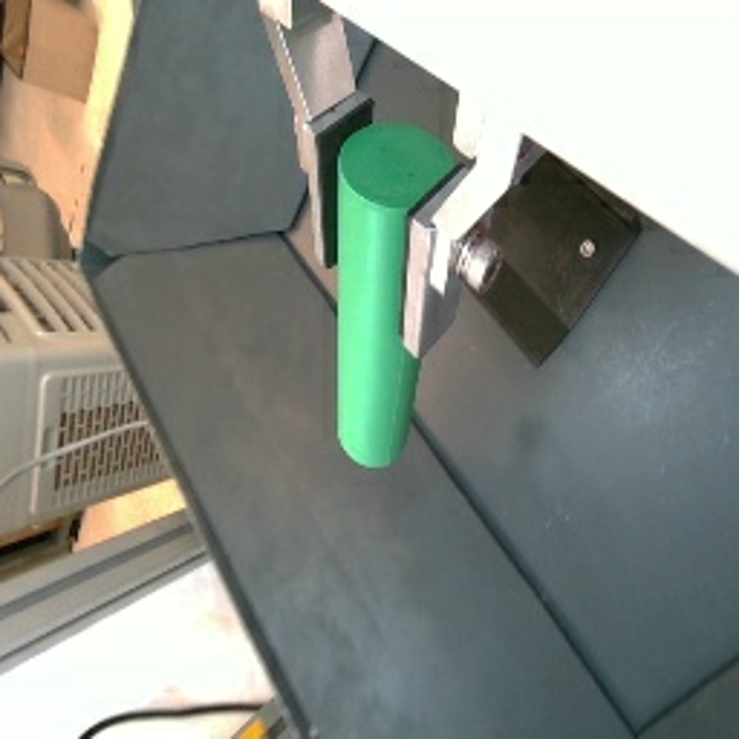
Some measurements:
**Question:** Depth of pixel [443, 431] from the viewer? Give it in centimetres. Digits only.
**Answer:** 44.7

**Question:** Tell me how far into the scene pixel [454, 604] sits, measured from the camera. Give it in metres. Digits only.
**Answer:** 0.395

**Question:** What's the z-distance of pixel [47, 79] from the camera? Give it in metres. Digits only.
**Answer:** 2.131

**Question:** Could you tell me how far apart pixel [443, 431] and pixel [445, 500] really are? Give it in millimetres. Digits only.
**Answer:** 51

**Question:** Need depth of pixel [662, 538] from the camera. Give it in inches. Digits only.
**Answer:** 13.7

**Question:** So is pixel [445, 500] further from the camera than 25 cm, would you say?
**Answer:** yes

